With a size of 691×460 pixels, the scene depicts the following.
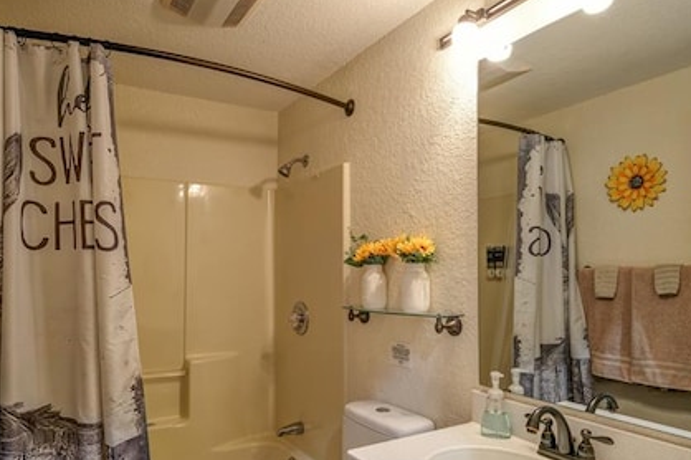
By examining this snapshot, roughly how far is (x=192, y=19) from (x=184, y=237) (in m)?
1.18

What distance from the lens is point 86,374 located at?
55.9 inches

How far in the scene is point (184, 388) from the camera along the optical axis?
241cm

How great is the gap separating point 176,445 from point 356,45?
2.24 m

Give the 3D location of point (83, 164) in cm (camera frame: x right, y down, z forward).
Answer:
(-92, -23, 152)

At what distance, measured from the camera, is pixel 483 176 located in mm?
1532

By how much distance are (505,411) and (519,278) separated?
41 cm

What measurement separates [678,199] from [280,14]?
1.47 metres

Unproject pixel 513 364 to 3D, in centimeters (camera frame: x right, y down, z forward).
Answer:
(52, 43, 139)

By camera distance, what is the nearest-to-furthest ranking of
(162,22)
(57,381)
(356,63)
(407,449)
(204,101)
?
(407,449) < (57,381) < (162,22) < (356,63) < (204,101)

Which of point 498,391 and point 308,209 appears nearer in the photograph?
point 498,391

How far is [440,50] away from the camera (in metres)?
1.70

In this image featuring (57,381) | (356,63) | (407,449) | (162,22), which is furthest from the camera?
(356,63)

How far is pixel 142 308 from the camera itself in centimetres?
235

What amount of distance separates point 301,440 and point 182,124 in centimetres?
191

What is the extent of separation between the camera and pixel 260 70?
7.46 ft

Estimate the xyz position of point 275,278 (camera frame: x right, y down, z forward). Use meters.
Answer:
(-0.46, 0.32, 2.79)

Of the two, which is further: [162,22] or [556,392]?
[162,22]

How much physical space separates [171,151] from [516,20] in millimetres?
1866

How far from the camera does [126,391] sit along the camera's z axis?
4.77 ft

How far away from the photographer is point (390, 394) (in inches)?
70.5

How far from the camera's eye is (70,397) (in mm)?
1443

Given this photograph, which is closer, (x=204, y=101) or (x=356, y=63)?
(x=356, y=63)
